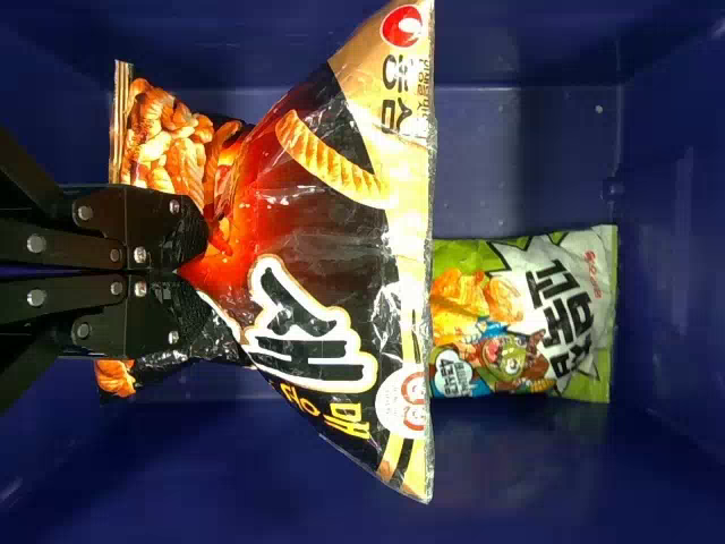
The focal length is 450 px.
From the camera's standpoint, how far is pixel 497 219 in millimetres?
227

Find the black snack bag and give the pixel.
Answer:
[350,245]
